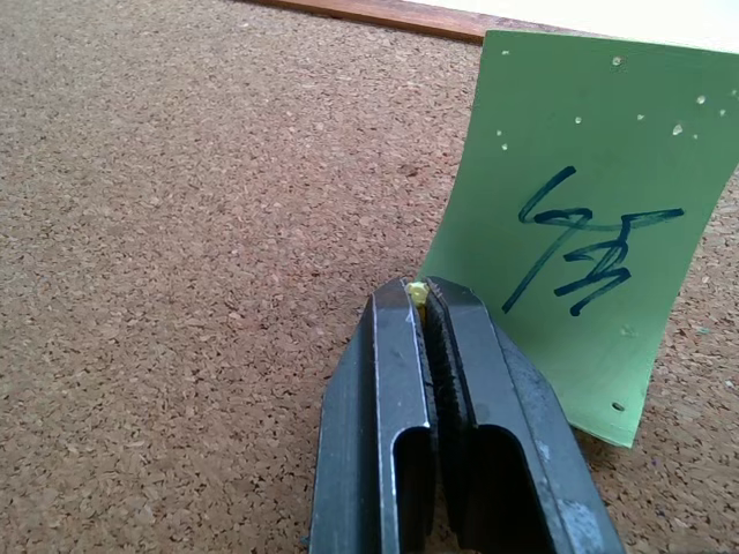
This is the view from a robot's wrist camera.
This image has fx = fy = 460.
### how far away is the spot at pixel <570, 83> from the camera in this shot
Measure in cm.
8.8 cm

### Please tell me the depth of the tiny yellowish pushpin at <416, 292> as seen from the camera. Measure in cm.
9.6 cm

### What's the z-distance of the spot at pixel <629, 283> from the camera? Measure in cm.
9.0 cm

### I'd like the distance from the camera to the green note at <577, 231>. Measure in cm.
9.3 cm

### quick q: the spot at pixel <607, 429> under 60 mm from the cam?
no

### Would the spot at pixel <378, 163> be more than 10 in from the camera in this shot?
no

